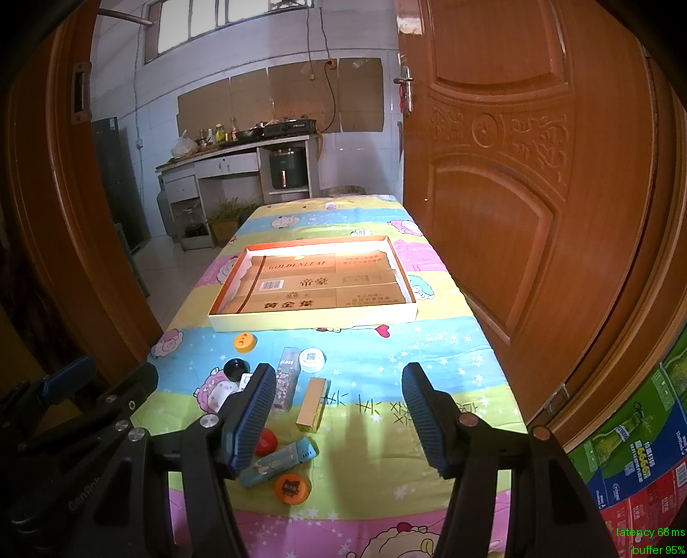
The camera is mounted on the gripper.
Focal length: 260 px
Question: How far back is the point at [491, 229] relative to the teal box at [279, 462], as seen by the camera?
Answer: 37.5 cm

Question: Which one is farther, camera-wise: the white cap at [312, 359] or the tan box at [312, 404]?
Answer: the white cap

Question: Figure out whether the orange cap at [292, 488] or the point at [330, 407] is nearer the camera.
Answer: the orange cap at [292, 488]

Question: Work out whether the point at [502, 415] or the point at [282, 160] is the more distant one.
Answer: the point at [282, 160]

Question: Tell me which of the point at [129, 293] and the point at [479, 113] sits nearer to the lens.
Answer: the point at [129, 293]

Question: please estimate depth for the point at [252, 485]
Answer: 19.1 cm

